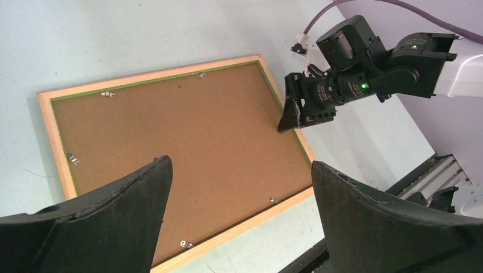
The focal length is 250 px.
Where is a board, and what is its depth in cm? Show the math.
Pixel: (183, 131)
Endpoints: (160, 71), (207, 250)
Apparent size = sqrt((207 - 160)**2 + (250 - 71)**2) = 185 px
Actual size ~ 34.2 cm
Depth = focal length * actual size / apparent size = 250 * 34.2 / 185 = 46.2 cm
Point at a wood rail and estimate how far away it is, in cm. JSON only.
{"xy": [48, 131], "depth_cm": 38.7}
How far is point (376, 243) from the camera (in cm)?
7.8
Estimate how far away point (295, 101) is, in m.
0.461
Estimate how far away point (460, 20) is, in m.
0.594
